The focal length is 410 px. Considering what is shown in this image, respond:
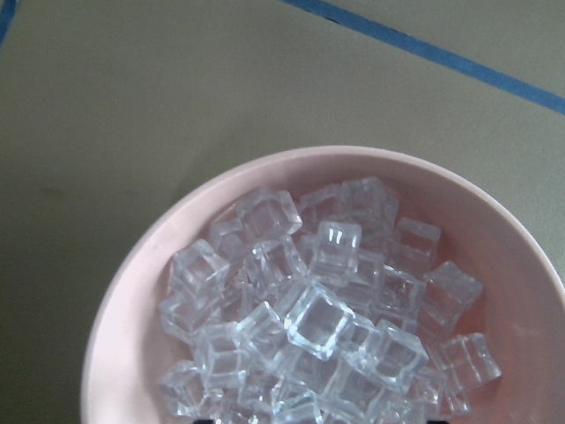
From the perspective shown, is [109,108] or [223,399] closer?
[223,399]

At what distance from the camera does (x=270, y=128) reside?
26.3 centimetres

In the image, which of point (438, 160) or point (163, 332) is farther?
point (438, 160)

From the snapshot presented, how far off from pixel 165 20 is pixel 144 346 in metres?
0.198

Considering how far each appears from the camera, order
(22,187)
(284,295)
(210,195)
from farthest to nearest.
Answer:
(22,187)
(284,295)
(210,195)

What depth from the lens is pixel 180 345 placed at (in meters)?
0.219

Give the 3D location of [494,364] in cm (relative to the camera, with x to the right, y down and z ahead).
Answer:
(10.9, 7.9, 21.2)

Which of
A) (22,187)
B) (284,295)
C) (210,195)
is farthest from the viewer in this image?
(22,187)

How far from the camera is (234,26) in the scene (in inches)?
10.39

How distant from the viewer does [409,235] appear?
0.217 meters

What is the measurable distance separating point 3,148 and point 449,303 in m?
0.279

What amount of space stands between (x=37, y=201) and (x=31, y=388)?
0.116 m

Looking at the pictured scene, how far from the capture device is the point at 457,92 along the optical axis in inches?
10.55

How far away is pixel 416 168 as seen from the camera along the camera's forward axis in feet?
0.549

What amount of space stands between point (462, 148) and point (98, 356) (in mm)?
239

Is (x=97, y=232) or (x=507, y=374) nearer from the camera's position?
(x=507, y=374)

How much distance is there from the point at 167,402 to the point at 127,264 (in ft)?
0.301

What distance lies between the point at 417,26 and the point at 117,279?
0.238m

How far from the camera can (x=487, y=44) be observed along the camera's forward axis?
0.883ft

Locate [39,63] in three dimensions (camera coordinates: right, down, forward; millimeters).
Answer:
(-154, -94, 259)

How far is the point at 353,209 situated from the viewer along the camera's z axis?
0.653 feet

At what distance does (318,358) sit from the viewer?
188 mm

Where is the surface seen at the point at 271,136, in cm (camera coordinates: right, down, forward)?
(-0.7, -4.8, 26.3)
